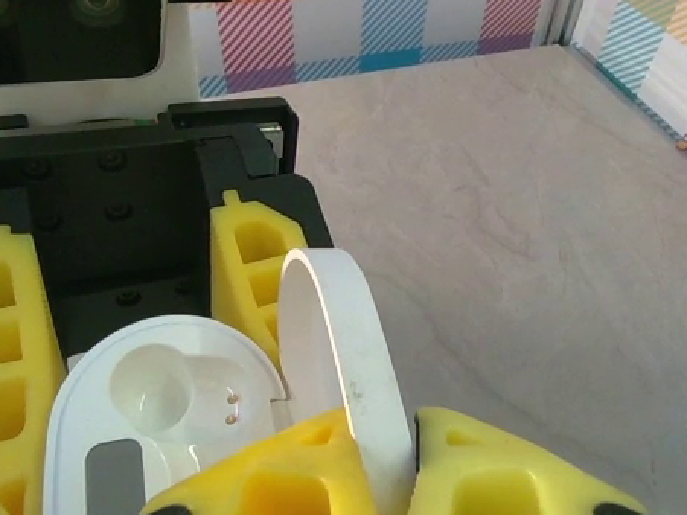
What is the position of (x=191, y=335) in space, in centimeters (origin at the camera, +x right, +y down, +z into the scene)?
(-2.8, 1.4, 11.3)

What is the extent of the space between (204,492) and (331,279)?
34 millimetres

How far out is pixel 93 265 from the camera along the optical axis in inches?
6.35

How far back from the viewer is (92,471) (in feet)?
0.325

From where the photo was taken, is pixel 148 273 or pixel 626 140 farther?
pixel 626 140

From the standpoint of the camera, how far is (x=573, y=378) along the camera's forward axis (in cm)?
44.2

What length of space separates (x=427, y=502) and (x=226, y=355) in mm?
58

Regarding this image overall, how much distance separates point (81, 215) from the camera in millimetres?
149

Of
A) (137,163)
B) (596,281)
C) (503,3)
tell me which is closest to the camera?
(137,163)

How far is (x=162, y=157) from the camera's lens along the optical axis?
147 millimetres

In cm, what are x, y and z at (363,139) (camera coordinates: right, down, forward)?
(2.1, -12.5, 62.6)

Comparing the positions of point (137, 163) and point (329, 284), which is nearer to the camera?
point (329, 284)

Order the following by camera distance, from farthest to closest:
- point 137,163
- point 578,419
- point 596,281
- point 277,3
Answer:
point 277,3, point 596,281, point 578,419, point 137,163

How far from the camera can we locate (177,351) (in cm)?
11.1

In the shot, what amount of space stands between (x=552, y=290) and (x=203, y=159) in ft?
1.355

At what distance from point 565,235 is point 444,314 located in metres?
0.152

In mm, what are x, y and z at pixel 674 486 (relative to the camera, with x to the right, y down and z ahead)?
(219, 152, 391)

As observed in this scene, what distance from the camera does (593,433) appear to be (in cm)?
41.4

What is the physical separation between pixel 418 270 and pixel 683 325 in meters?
0.221

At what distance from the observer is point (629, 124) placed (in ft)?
2.158

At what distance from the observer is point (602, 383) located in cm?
44.1

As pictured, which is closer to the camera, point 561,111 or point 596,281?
point 596,281

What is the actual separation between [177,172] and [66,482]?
78 mm
